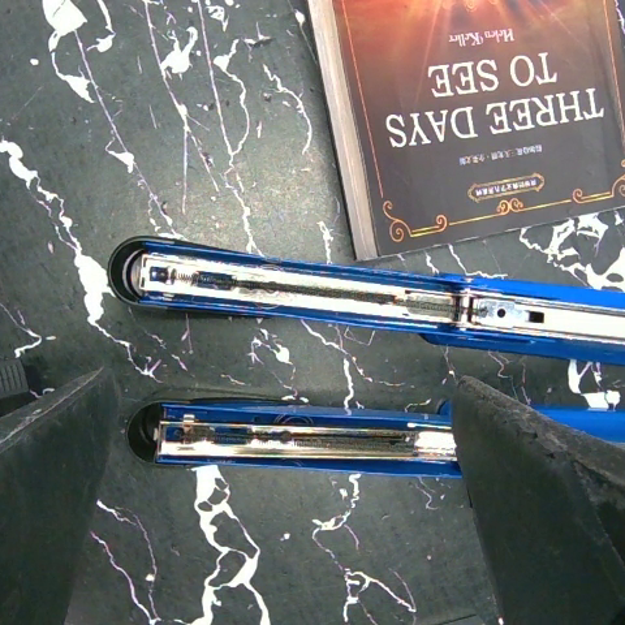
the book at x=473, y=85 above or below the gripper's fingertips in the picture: above
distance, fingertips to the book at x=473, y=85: 0.173 m
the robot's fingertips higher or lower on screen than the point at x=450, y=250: lower
